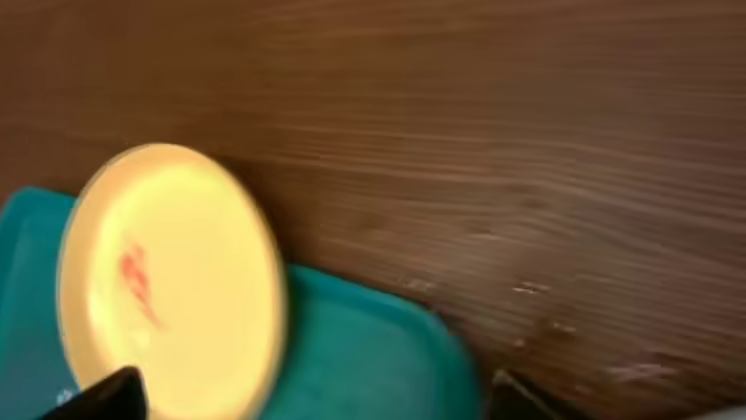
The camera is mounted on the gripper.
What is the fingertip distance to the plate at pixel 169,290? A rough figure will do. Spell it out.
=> two hundred thirteen millimetres
